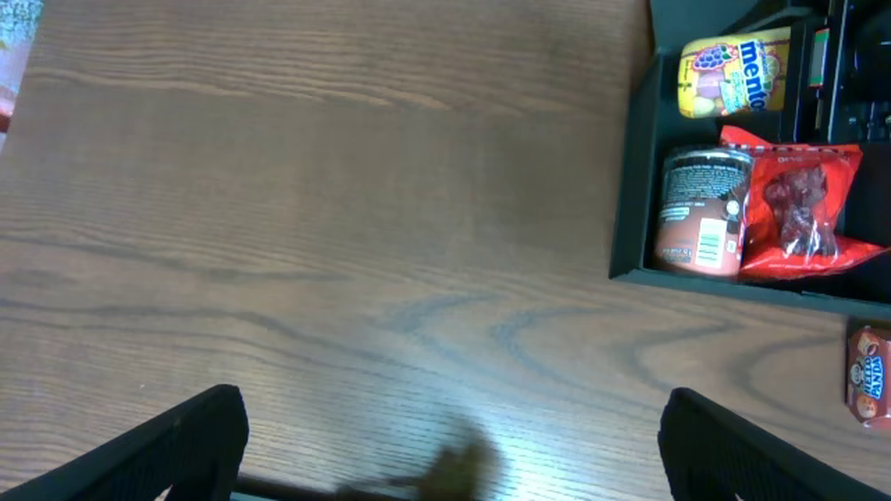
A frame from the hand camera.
How far is the can seen at (706, 173) displaced sideways from the gripper fingers (cm)?
=> 20.1 right
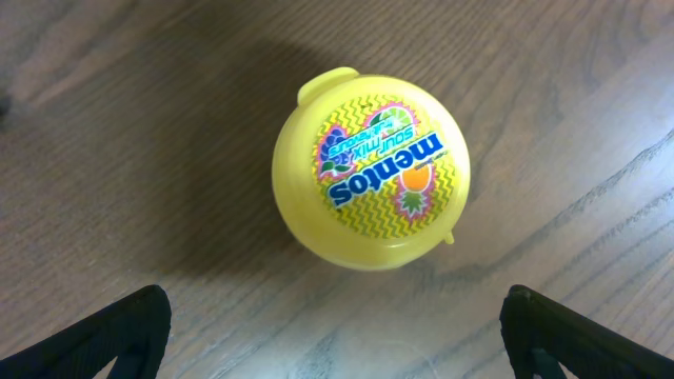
How far is the yellow bottle displaced sideways from the gripper fingers (cm)?
=> 1.0 right
